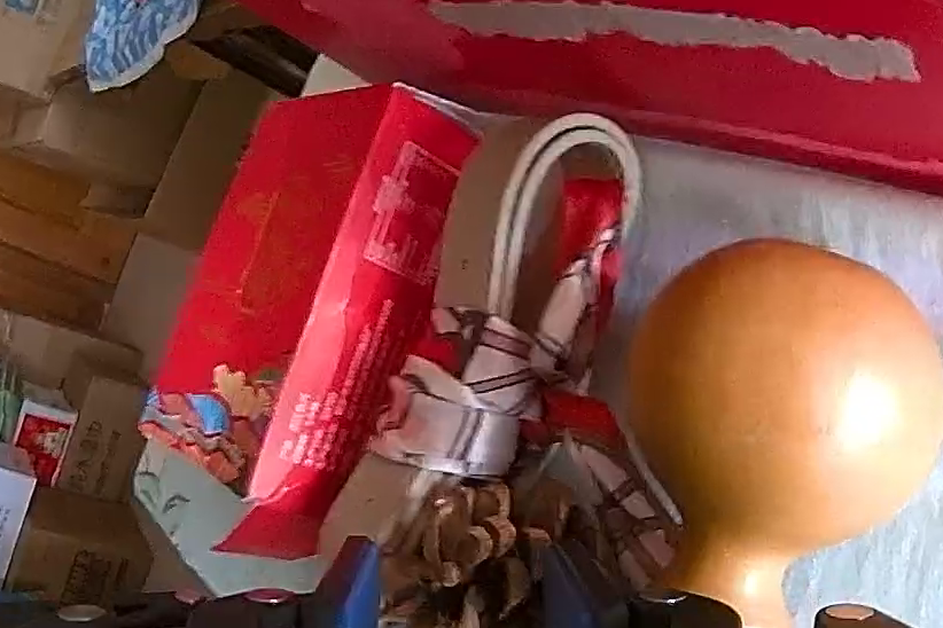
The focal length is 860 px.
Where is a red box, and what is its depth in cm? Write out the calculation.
Pixel: (311, 291)
Endpoints: (234, 488), (393, 87)
Apparent size = √((393 - 234)² + (488 - 87)²) = 431 px
True size ≈ 12.3 cm
Distance from the camera = focal length × true size / apparent size = 860 × 12.3 / 431 = 24.5 cm
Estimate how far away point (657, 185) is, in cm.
21.3
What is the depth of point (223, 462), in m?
0.243
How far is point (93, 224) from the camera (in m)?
2.502
